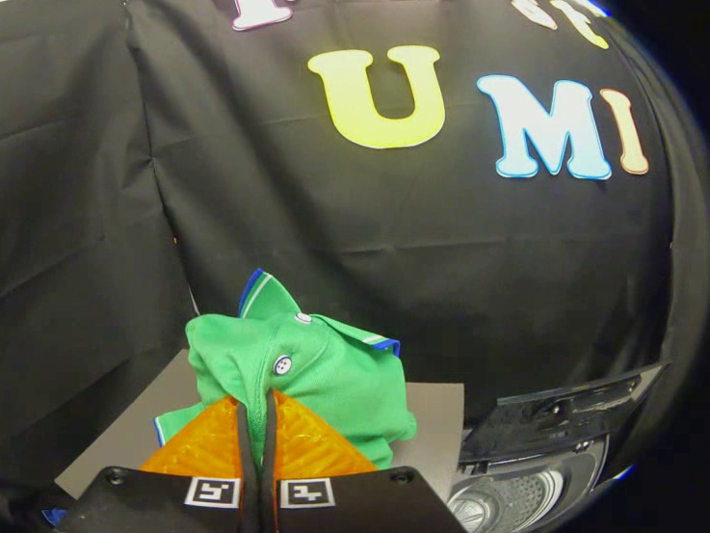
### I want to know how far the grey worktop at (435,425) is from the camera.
27.5 cm

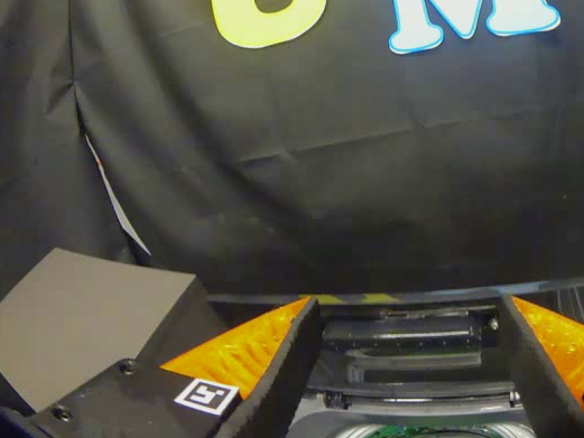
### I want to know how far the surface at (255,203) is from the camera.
92.3 cm

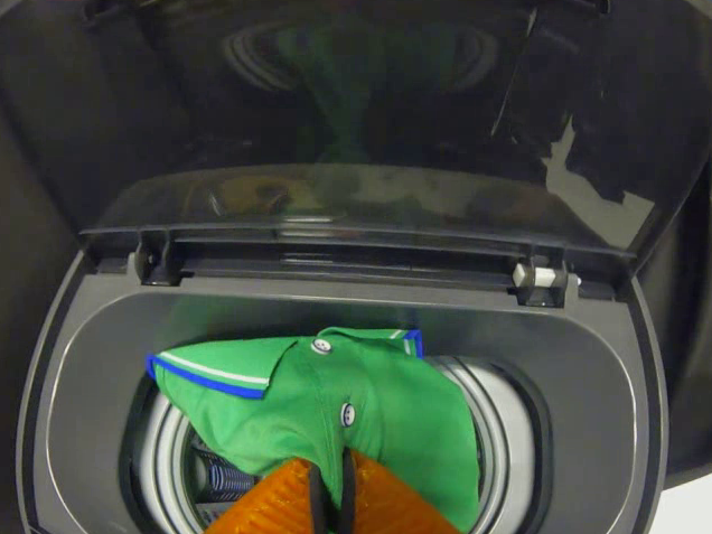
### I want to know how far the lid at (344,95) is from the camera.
14.3 cm

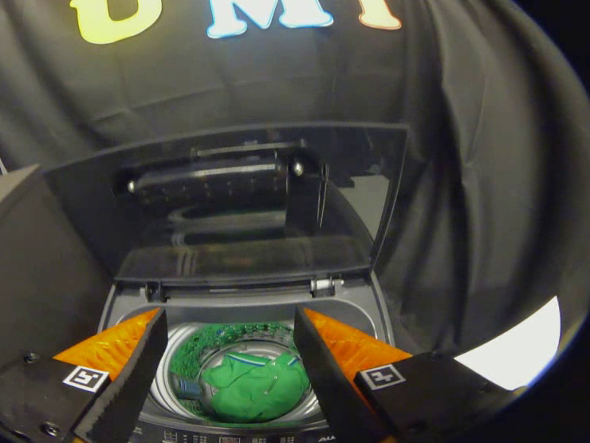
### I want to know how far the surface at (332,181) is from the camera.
23.1 cm

